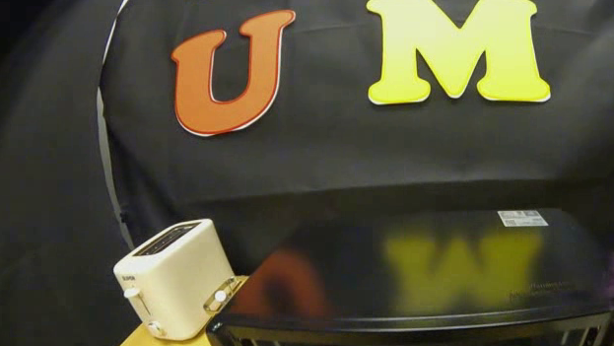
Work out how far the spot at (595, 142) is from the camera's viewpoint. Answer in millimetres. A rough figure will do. Around 387 millimetres.
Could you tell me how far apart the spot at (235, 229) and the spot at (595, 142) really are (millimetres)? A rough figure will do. Around 721 millimetres.
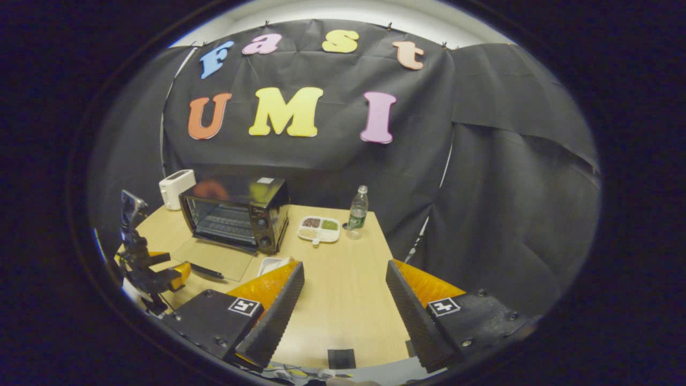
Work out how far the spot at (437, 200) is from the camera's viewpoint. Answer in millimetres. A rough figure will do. Around 921 millimetres.
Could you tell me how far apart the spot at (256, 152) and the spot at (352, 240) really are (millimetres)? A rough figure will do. Around 649 millimetres.
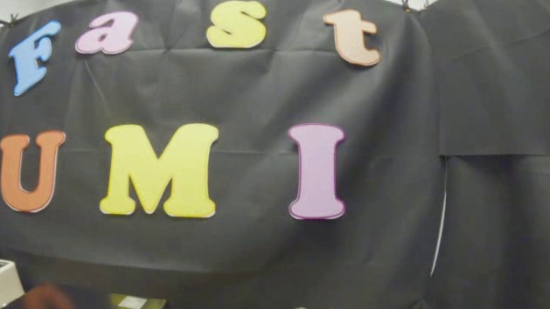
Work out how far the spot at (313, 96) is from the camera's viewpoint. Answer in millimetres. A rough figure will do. Around 820 millimetres.
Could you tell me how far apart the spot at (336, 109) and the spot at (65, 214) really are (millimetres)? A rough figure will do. Around 893 millimetres.
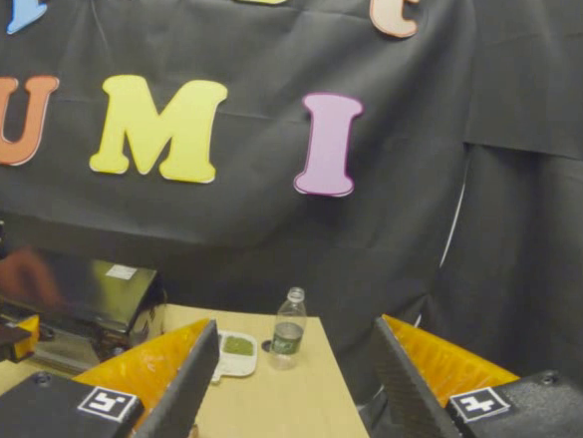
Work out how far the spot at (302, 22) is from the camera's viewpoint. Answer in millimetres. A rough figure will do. Around 711 millimetres.
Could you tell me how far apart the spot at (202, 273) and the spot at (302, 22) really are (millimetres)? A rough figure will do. Around 826 millimetres.
